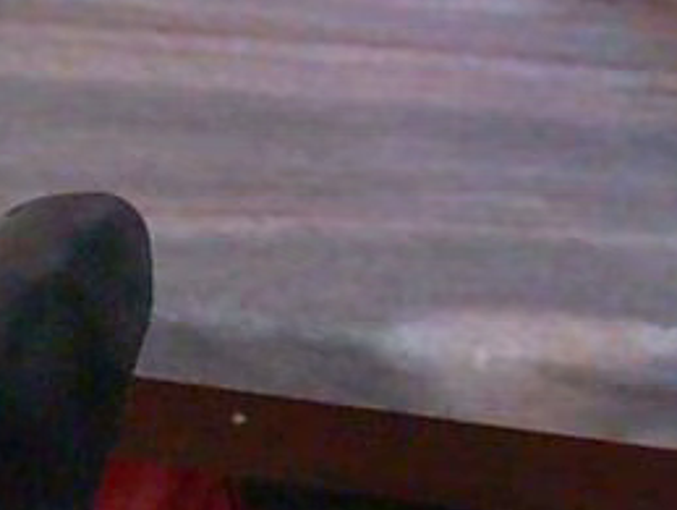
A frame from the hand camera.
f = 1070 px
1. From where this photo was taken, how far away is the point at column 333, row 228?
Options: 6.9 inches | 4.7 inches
6.9 inches
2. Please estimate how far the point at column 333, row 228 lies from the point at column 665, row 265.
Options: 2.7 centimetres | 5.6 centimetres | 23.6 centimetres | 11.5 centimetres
5.6 centimetres
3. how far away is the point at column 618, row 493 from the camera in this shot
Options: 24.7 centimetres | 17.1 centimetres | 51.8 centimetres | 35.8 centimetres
17.1 centimetres
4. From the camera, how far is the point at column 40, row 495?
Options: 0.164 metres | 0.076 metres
0.076 metres
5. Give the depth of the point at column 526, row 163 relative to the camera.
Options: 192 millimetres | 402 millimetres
192 millimetres
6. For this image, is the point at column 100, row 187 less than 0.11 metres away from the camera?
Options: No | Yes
No
